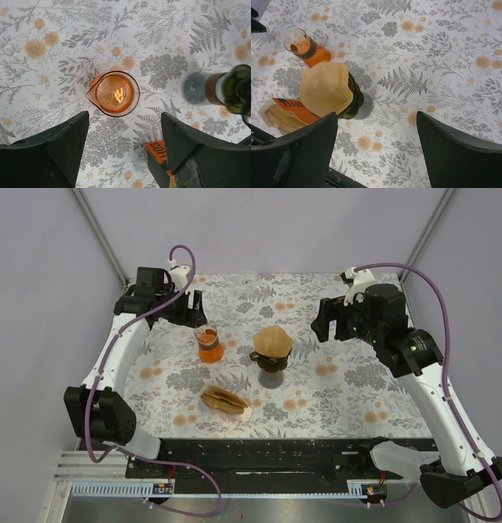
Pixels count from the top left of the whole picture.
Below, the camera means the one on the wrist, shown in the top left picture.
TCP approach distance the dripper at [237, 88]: 10 centimetres
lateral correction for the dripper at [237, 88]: right
